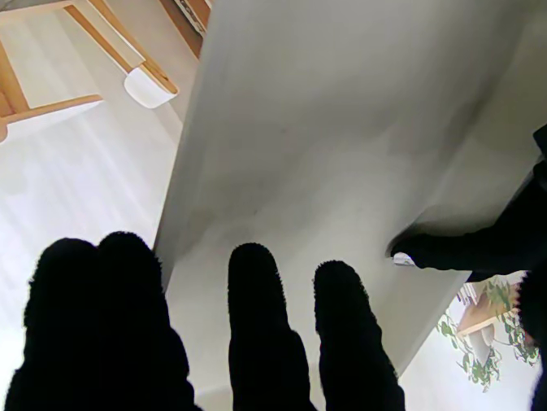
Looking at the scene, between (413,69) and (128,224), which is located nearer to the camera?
(413,69)

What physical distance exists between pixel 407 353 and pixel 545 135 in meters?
0.181

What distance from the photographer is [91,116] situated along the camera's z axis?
0.460m

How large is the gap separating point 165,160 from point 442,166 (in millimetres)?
296

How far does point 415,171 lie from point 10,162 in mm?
355

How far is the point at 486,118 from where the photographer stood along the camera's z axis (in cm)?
27.5

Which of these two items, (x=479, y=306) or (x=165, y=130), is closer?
(x=165, y=130)

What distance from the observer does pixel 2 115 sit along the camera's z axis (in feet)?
1.383

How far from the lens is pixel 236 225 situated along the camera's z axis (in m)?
0.210

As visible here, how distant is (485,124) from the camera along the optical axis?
27.6 centimetres

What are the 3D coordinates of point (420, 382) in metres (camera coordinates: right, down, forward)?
(0.201, 0.241, 0.590)

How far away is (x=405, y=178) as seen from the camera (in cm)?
27.3

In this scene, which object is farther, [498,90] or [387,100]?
[498,90]

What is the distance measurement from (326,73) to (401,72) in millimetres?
49

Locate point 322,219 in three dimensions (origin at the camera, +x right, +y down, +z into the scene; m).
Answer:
(0.028, 0.008, 0.246)

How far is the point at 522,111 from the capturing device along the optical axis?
26.0 centimetres

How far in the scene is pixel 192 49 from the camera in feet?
1.775
